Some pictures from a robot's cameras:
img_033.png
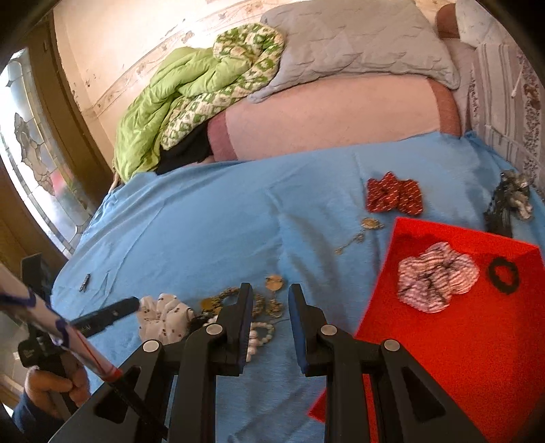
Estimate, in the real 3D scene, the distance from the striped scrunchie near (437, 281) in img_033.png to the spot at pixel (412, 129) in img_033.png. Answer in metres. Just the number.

0.486

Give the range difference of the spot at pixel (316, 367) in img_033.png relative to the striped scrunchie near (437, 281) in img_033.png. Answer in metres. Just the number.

-0.081

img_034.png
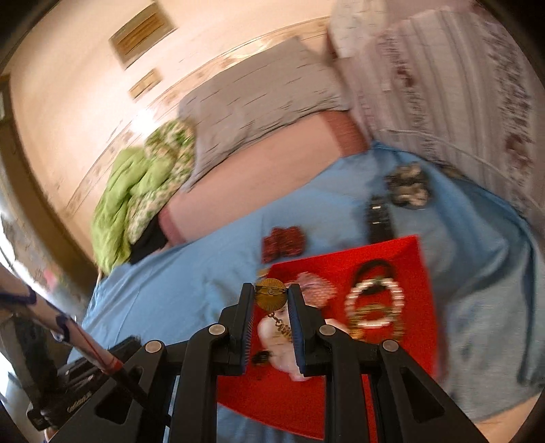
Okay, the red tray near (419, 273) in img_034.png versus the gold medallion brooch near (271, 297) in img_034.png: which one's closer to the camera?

gold medallion brooch

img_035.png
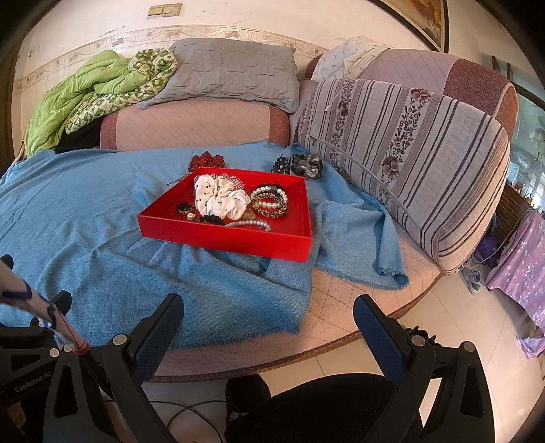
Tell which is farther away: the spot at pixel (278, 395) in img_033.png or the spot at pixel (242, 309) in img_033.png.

spot at pixel (278, 395) in img_033.png

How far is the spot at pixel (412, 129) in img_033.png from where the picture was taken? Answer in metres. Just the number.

0.416

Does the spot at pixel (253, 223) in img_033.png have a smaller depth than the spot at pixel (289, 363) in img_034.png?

no

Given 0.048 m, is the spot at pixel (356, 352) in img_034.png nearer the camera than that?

no

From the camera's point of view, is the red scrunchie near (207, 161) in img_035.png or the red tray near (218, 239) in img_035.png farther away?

red scrunchie

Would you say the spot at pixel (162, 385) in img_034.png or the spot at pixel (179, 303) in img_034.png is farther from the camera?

spot at pixel (179, 303) in img_034.png

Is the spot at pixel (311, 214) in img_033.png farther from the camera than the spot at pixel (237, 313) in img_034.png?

yes

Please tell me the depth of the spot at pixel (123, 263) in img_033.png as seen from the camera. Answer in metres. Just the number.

0.378

